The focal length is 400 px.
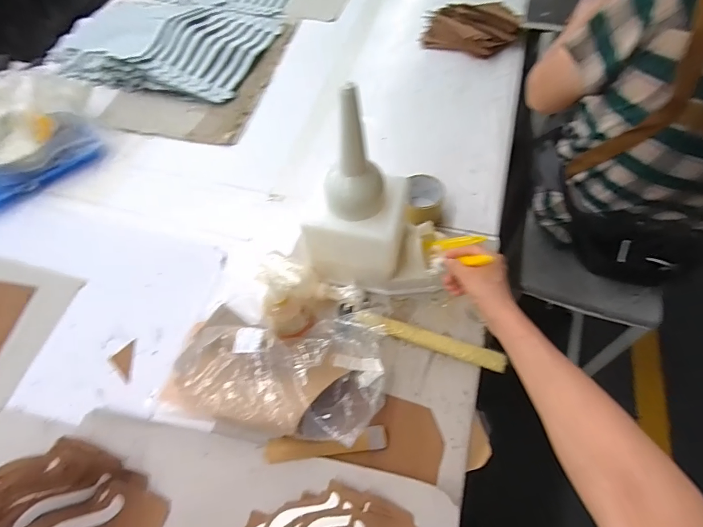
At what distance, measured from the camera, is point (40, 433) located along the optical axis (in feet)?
1.987

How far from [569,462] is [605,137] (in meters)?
0.511

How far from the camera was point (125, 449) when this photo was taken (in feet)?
1.920

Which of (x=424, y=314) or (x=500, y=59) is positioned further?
(x=500, y=59)

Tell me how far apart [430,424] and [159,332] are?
475 mm

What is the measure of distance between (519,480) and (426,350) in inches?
17.64

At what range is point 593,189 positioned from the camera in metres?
0.728

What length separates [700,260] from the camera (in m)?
0.820

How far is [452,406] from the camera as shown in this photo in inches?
23.45

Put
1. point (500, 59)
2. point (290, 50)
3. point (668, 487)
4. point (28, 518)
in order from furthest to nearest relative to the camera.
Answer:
1. point (290, 50)
2. point (500, 59)
3. point (28, 518)
4. point (668, 487)

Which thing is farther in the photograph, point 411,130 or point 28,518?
point 411,130

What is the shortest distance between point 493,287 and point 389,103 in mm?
679

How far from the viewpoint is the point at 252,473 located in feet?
1.858

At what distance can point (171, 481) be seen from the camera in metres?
0.568

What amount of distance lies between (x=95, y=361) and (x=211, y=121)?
1.947 ft

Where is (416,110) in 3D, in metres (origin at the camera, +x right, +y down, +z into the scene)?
(0.158, -0.375, 0.975)

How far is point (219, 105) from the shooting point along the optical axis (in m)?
0.993

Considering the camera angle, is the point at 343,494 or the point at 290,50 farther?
the point at 290,50

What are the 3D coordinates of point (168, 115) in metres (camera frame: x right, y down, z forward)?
(-0.444, -0.359, 0.968)

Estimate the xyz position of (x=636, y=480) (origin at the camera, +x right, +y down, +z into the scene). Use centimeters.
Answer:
(21.6, 16.5, 30.3)

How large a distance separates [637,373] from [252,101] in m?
1.525

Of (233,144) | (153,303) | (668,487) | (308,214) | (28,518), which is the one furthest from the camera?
(233,144)

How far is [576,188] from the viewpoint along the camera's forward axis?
2.551ft
